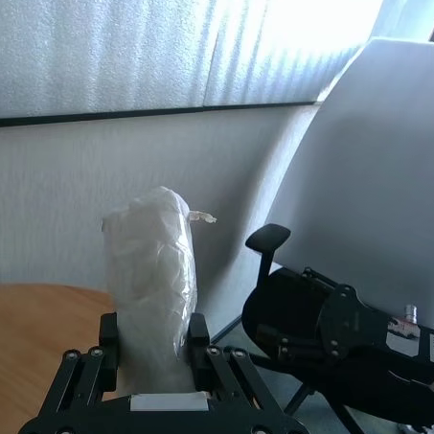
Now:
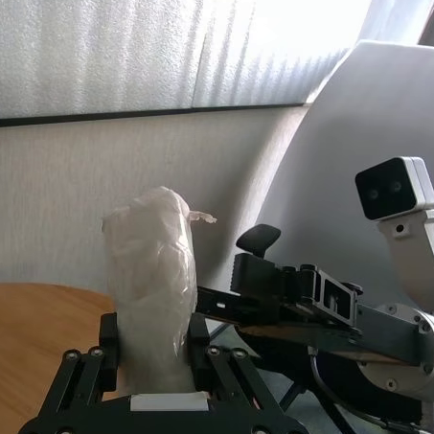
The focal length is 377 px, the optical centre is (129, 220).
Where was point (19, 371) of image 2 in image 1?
[33, 374]
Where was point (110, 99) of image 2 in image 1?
[123, 97]
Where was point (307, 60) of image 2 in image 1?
[318, 58]
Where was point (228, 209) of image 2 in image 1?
[238, 208]
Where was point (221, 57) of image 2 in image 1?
[233, 54]
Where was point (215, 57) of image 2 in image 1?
[227, 55]
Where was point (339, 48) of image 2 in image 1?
[351, 46]
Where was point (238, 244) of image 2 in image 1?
[247, 244]
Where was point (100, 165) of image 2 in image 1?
[111, 164]
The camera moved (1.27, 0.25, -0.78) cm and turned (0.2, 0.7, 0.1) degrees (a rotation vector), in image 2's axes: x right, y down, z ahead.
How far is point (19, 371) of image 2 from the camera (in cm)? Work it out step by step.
Match in image 1: (33, 374)
Lens distortion: small
Without the rotation = (33, 374) rotated by (-0.2, -0.7, -0.1) degrees = (28, 376)
Shift in x = 28 - 19 = 9 px, too small to triangulate
Estimated depth: about 44.0 cm
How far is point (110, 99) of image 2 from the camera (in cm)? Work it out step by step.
Match in image 1: (123, 97)
Lens distortion: small
Without the rotation = (123, 97) rotated by (-0.2, -0.7, -0.1) degrees = (118, 98)
Shift in x = 118 - 110 = 8 px, too small to triangulate
Estimated depth: about 62.5 cm
